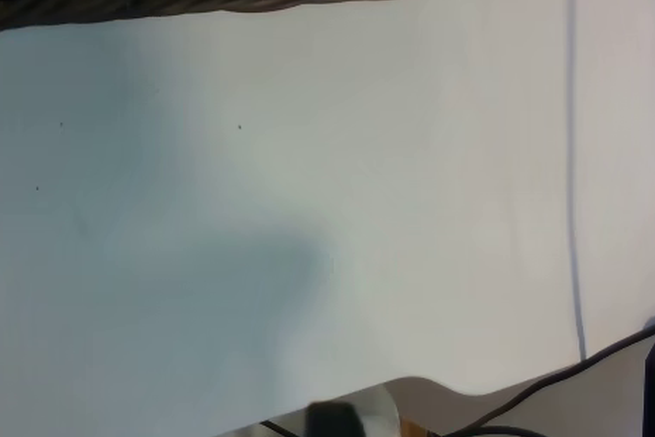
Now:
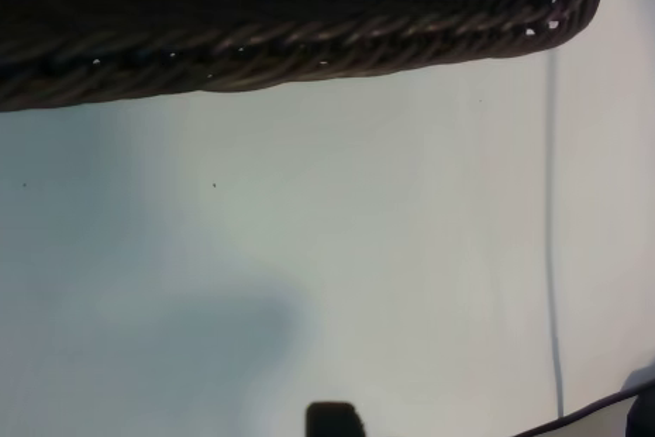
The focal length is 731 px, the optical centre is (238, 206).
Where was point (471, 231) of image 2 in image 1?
[488, 176]
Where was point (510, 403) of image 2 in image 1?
[530, 347]
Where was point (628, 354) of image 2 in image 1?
[647, 301]
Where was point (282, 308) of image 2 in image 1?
[306, 246]
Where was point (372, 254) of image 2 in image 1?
[392, 196]
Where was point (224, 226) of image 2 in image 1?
[249, 166]
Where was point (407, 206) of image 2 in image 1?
[425, 150]
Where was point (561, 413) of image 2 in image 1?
[580, 358]
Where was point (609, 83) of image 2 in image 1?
[623, 31]
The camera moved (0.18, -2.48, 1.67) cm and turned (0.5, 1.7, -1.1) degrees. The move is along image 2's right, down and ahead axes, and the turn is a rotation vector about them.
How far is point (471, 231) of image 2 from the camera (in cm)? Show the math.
Match in image 1: (488, 176)
Lens distortion: small
Corrected for the turn = (488, 176) rotated by (-0.5, -1.7, 1.1) degrees = (464, 187)
Parallax in y = 187 - 231 = -44 px
Pixels from centre = 187 - 206 = -19 px
Depth = (focal length * move down - pixels from centre * move ahead) / parallax = (731 * (-2.48) - (-19) * 1.67) / (-44) = (-1812.88 - (-31.73)) / (-44) = -1781.15 / (-44) = 40.5 cm
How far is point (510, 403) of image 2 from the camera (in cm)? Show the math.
Match in image 1: (530, 347)
Lens distortion: small
Corrected for the turn = (530, 347) rotated by (-0.5, -1.7, 1.1) degrees = (503, 357)
Parallax in y = 357 - 403 = -46 px
Pixels from centre = 357 - 206 = 151 px
Depth = (focal length * move down - pixels from centre * move ahead) / parallax = (731 * (-2.48) - 151 * 1.67) / (-46) = (-1812.88 - 252.17) / (-46) = -2065.05 / (-46) = 44.9 cm
